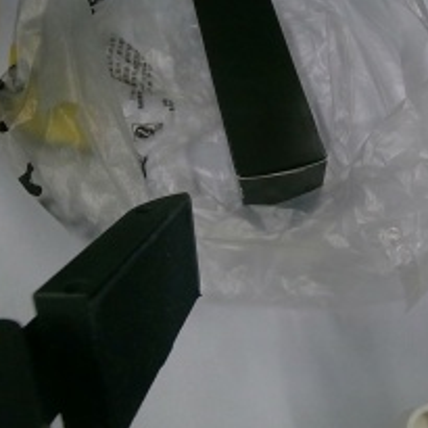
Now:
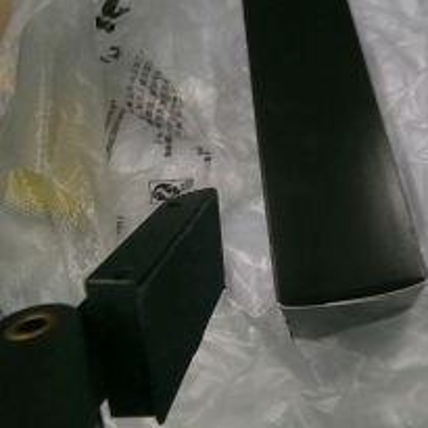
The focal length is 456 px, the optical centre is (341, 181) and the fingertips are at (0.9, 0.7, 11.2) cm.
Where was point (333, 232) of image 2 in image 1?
[268, 134]
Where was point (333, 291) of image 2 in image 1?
[270, 167]
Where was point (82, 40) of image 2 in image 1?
[85, 20]
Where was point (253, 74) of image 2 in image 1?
[206, 45]
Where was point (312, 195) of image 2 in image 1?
[253, 114]
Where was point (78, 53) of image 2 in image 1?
[85, 29]
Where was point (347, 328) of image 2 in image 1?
[282, 201]
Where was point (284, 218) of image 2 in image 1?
[236, 130]
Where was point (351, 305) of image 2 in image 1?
[283, 176]
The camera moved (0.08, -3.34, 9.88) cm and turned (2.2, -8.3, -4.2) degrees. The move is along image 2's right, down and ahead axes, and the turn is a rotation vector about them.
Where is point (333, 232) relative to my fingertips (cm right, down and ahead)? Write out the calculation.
Match in image 1: (268, 134)
Lens distortion: small
With the camera's turn undone = (268, 134) rotated by (-2.2, 8.3, 4.2) degrees = (338, 149)
Shift in y = 149 − 232 = -83 px
Pixels from centre = 149 − 181 = -32 px
Depth = (focal length × move down − pixels from centre × move ahead) / shift = (456 × (-3.34) − (-32) × 9.88) / (-83) = (-1523.04 − (-316.16)) / (-83) = -1206.88 / (-83) = 14.5 cm
Right of the camera = (x − centre x) × depth / focal length = (333 − 341) × 14.5 / 456 = -0.3 cm
Down from the camera = (y − centre y) × depth / focal length = (232 − 181) × 14.5 / 456 = 1.6 cm
From the fingertips = (right, down, depth) − fingertips = (-0.3, 1.6, 14.5) − (0.9, 0.7, 11.2) = (-1.2, 0.9, 3.3) cm
If I closed now, would that point be between the fingertips? no
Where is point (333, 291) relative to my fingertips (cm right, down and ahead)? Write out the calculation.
Match in image 1: (270, 167)
Lens distortion: small
With the camera's turn undone = (270, 167) rotated by (-2.2, 8.3, 4.2) degrees = (337, 182)
Shift in y = 182 − 291 = -109 px
Pixels from centre = 182 − 181 = 1 px
Depth = (focal length × move down − pixels from centre × move ahead) / shift = (456 × (-3.34) − 1 × 9.88) / (-109) = (-1523.04 − 9.88) / (-109) = -1532.92 / (-109) = 14.1 cm
Right of the camera = (x − centre x) × depth / focal length = (333 − 341) × 14.1 / 456 = -0.2 cm
Down from the camera = (y − centre y) × depth / focal length = (291 − 181) × 14.1 / 456 = 3.4 cm
From the fingertips = (right, down, depth) − fingertips = (-0.2, 3.4, 14.1) − (0.9, 0.7, 11.2) = (-1.1, 2.7, 2.9) cm
If I closed now, would that point be between the fingertips? no
